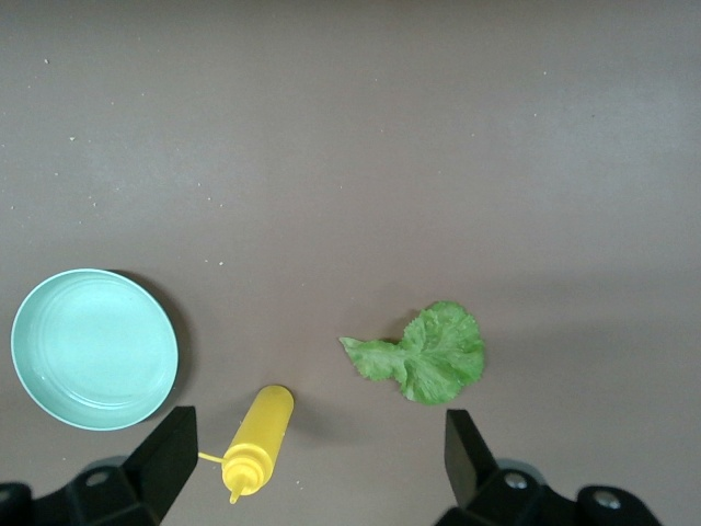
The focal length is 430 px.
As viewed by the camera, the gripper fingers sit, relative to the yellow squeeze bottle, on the right.
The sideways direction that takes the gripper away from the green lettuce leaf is left.
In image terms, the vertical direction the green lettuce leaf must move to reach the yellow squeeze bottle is down.
